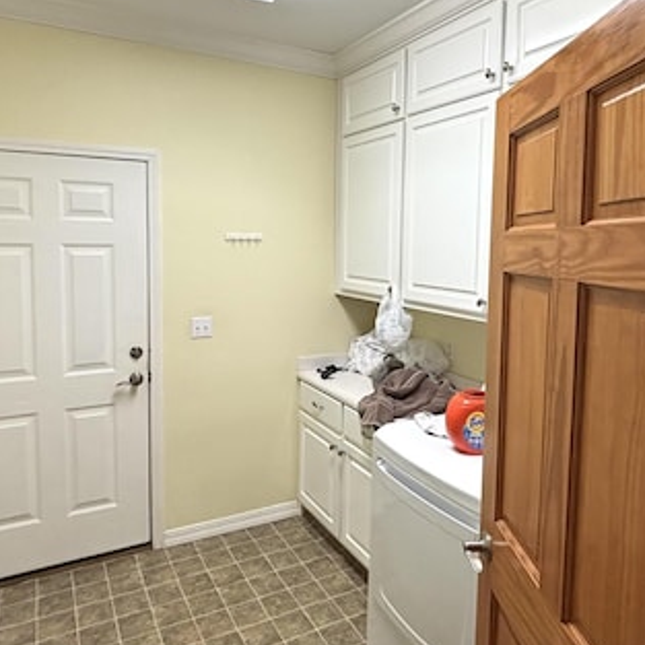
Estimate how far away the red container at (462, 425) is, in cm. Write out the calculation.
Endpoints: (467, 388), (467, 455)
Real span ≈ 21.9 cm
Span in the image = 455 − 388 = 67 px
Focal length ≈ 530 px
Distance from the camera = focal length × real span / span in the image = 530 × 21.9 / 67 = 173.2 cm
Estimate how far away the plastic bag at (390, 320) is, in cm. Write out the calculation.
Endpoints: (398, 292), (385, 351)
Real span ≈ 28.7 cm
Span in the image = √((398 − 385)² + (351 − 292)²) = 60 px
Distance from the camera = focal length × real span / span in the image = 530 × 28.7 / 60 = 253.5 cm
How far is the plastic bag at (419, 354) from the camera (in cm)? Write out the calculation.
Endpoints: (394, 353), (451, 368)
Real span ≈ 29.2 cm
Span in the image = √((451 − 394)² + (368 − 353)²) = 59 px
Distance from the camera = focal length × real span / span in the image = 530 × 29.2 / 59 = 262.3 cm
